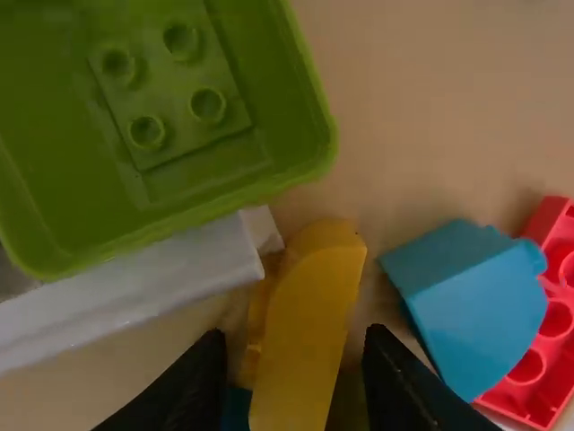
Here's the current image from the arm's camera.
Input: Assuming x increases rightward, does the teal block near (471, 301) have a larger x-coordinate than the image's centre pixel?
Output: yes
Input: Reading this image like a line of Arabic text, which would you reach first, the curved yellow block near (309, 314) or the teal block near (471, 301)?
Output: the teal block
